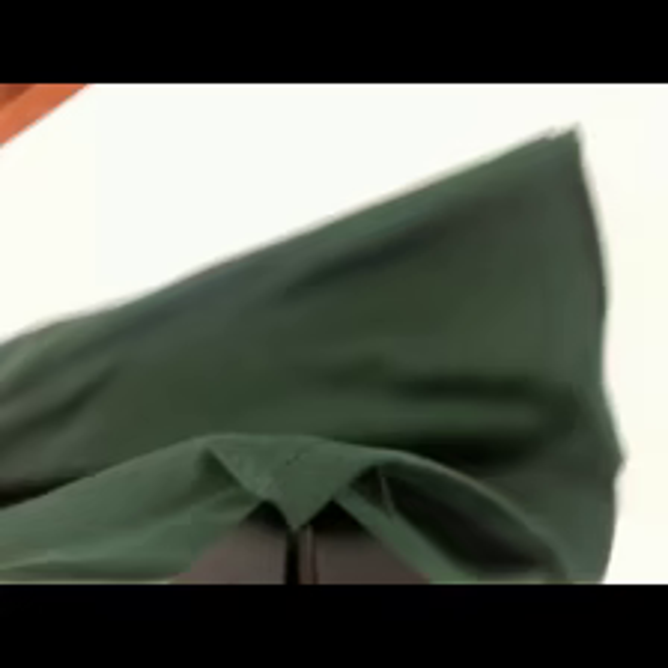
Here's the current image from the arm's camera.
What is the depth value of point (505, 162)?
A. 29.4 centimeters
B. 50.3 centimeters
A.

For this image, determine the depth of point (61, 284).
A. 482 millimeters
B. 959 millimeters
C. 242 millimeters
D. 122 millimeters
A.

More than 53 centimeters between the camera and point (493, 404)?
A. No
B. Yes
A.

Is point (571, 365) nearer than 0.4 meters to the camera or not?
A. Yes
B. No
A.

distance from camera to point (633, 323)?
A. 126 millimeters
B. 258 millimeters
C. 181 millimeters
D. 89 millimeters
B.

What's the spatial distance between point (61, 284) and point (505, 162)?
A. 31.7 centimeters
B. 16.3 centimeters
A.

